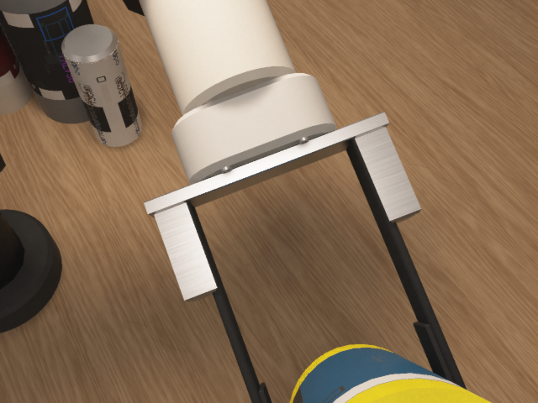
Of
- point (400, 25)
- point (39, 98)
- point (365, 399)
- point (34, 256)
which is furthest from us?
point (400, 25)

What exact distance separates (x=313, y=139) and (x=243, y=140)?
0.100 ft

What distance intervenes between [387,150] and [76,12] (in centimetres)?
43.3

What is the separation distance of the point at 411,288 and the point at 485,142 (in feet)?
1.52

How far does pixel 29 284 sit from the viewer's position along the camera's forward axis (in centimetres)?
50.8

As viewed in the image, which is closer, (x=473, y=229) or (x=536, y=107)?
(x=473, y=229)

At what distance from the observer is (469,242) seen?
1.876 ft

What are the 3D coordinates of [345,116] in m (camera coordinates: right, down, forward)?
(0.090, -0.100, 0.663)

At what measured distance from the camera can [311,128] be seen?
23.0 cm

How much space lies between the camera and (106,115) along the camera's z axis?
58.8cm

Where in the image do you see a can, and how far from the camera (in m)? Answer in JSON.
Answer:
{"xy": [102, 84], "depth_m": 0.552}

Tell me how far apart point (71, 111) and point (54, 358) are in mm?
277

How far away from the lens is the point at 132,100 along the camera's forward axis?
60.2cm

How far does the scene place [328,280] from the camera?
0.55m

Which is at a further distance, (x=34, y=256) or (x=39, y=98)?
(x=39, y=98)

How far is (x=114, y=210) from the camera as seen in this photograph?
59.2 cm

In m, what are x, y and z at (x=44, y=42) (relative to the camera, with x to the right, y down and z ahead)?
(-0.220, -0.156, 0.555)

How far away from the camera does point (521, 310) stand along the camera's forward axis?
0.53 m
